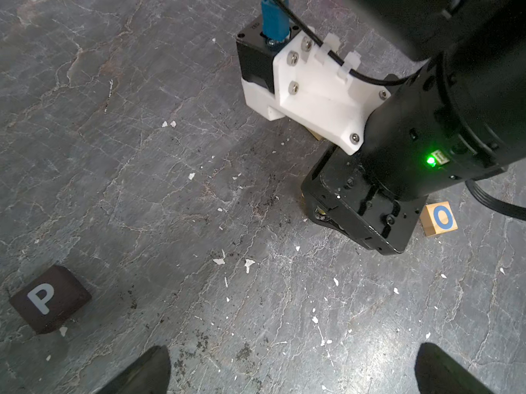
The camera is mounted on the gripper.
- approach-axis distance from the jaw tips to the block seen at (53, 295): 7 cm
- the block seen at (53, 295) lateral offset from jaws: 16 cm left
